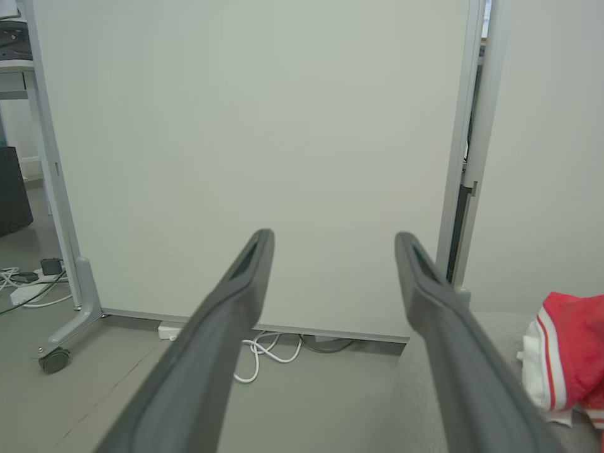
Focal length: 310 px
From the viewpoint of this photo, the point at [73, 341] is 37 in away.
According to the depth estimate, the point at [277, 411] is 28 in from the camera.
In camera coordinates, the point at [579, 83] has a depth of 21 in.
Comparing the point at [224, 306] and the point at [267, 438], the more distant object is the point at [267, 438].
